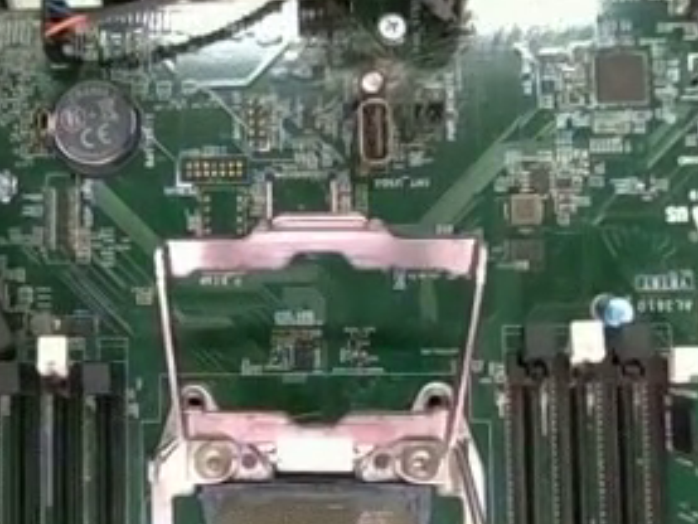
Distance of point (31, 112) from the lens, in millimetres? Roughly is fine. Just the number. 234
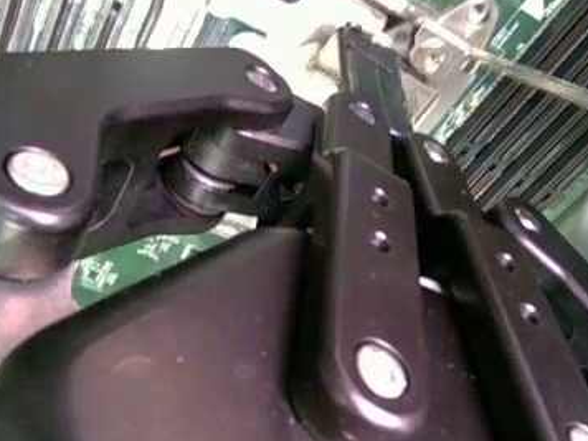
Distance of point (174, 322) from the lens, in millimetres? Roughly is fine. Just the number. 63
